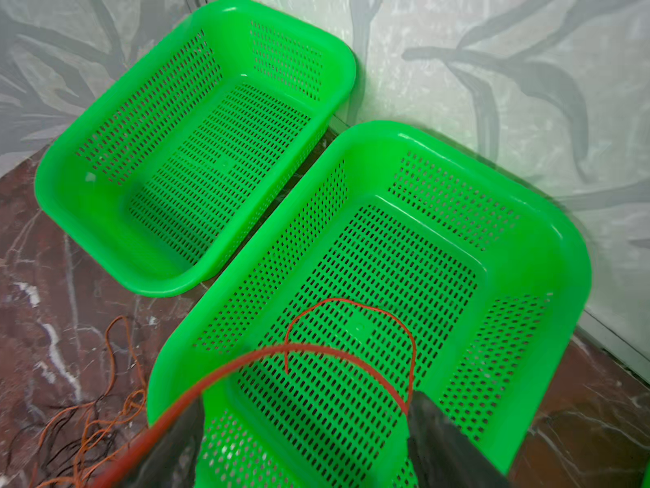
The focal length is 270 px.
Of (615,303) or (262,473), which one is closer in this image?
(262,473)

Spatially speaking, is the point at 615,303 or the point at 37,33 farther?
the point at 37,33

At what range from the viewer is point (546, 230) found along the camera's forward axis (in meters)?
0.28

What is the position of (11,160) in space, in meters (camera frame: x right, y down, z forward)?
(-0.577, -0.145, 0.458)

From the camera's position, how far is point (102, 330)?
33.4 cm

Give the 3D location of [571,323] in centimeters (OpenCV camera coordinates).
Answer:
(20.1, 6.1, 24.2)

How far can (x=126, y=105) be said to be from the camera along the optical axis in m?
0.35

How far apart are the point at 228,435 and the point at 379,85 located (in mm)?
414

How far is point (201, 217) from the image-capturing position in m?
0.38

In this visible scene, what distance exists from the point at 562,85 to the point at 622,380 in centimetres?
29.6

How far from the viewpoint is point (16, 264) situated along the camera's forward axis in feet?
1.19

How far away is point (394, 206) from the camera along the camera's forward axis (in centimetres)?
37.6

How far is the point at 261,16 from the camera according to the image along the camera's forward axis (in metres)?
0.38

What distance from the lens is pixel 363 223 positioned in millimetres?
373

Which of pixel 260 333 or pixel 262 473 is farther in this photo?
pixel 260 333

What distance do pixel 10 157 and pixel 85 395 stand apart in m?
0.45

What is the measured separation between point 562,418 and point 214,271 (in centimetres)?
39.4

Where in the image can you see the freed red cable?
[345,305]
